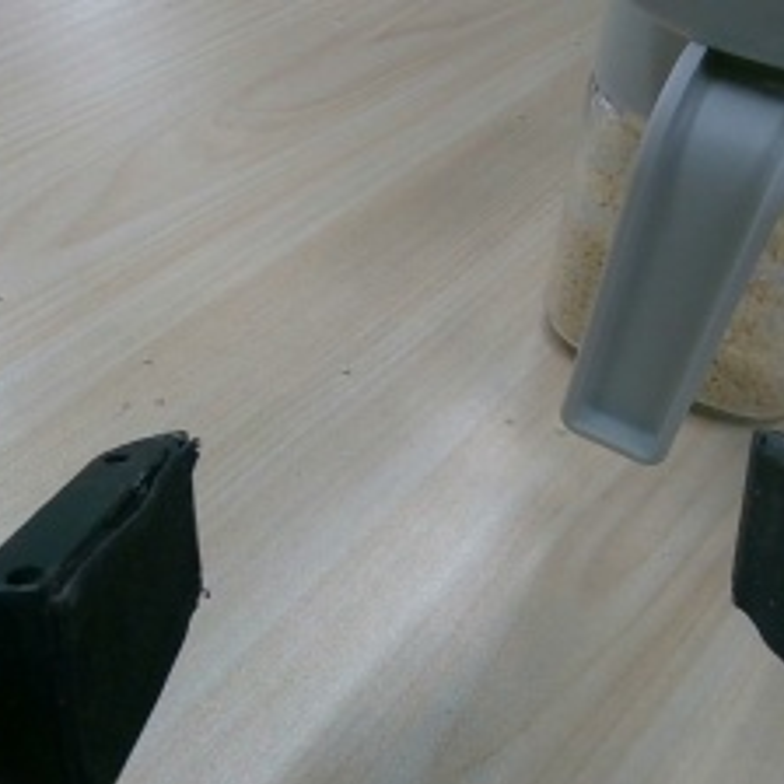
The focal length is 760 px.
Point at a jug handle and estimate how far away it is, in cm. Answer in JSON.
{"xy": [740, 113], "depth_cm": 11.2}
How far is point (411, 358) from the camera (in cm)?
19.8
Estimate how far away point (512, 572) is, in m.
0.16
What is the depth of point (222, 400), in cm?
18.8
